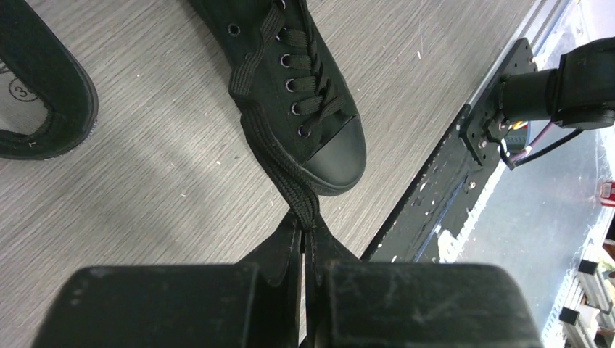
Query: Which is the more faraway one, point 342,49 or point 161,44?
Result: point 342,49
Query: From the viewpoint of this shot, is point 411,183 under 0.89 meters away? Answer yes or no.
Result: yes
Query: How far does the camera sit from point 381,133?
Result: 0.325 meters
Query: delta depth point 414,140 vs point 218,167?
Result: 0.114 meters
